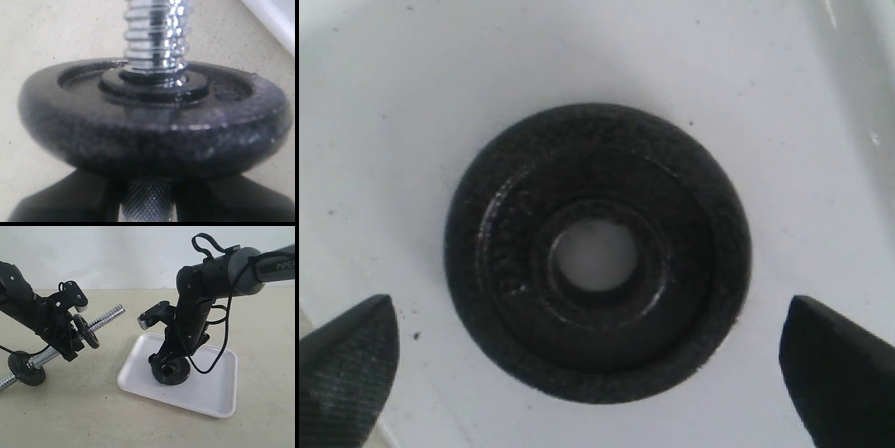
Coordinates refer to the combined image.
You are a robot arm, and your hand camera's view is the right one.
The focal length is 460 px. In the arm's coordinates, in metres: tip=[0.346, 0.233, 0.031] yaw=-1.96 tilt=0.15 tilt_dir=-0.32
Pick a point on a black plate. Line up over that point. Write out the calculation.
Black plate: at (691, 215)
Going straight down, the gripper lands at: (593, 285)
Gap right in the picture ≈ 0.029 m
Gap up in the picture ≈ 0.025 m
Picture right, in the arm's axes = (cos(yaw), sin(yaw)) = (cos(-1.96), sin(-1.96)) = (-0.379, -0.925)
Picture up, in the arm's axes = (-sin(yaw), cos(yaw)) = (0.925, -0.379)
Move = gap right × picture right + gap up × picture up = 0.029 × (-0.379, -0.925) + 0.025 × (0.925, -0.379) = (0.012, -0.036) m
Target = tip + move = (0.346, 0.233) + (0.012, -0.036) = (0.358, 0.197) m
Distance to move = √(0.012² + (-0.036)²) = 0.038 m
Already lined up (within 0.02 m)? 0.038 ≥ 0.02, so no
